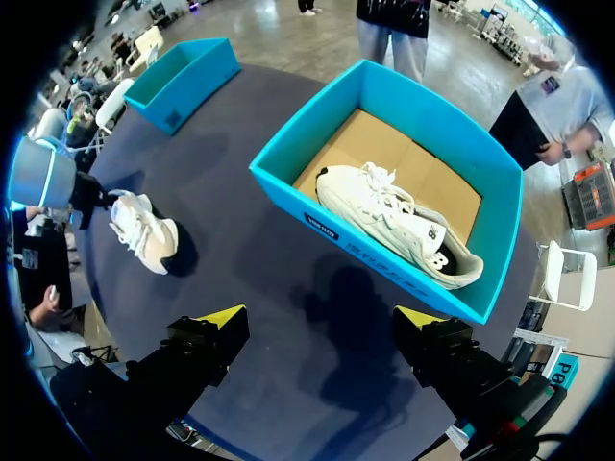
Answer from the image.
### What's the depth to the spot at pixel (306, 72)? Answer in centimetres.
Close to 139.5 centimetres.

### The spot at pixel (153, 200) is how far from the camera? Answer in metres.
Its depth is about 0.373 metres.

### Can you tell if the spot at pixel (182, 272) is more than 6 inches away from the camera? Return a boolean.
true

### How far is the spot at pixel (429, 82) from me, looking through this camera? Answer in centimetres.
132.6 centimetres.

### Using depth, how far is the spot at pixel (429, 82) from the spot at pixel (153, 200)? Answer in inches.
The distance is about 88.6 inches.

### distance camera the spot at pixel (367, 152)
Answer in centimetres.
I'd say 37.1 centimetres.

